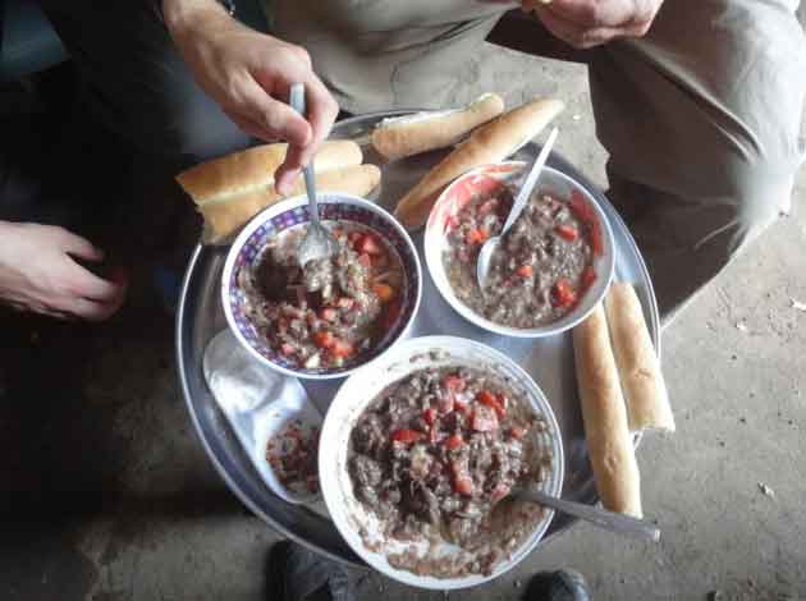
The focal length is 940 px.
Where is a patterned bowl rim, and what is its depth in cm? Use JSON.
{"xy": [292, 207], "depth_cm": 88.2}
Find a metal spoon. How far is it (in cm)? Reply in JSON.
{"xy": [316, 229], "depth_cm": 88.4}
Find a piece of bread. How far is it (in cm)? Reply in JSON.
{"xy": [607, 417], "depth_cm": 86.5}
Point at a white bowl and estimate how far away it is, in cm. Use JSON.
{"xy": [367, 393], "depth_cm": 85.4}
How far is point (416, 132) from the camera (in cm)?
95.1
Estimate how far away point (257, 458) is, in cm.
85.8
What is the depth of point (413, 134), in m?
0.951
